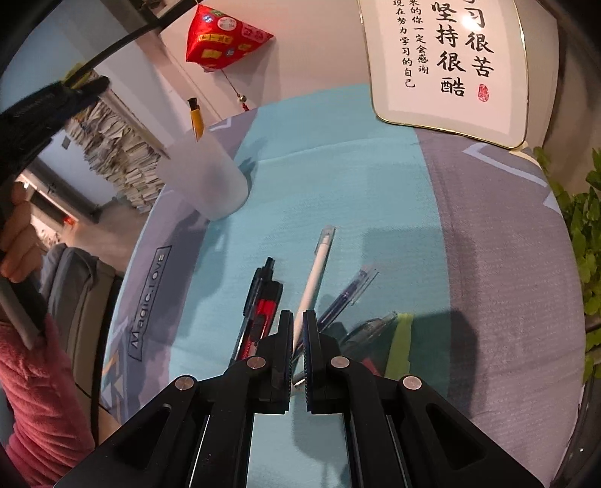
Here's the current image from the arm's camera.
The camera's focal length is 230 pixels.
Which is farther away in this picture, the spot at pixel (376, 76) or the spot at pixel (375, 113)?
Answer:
My answer is the spot at pixel (375, 113).
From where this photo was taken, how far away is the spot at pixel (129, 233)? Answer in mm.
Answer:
1507 mm, roughly.
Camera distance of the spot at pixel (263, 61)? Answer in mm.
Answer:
I'd say 469 mm.
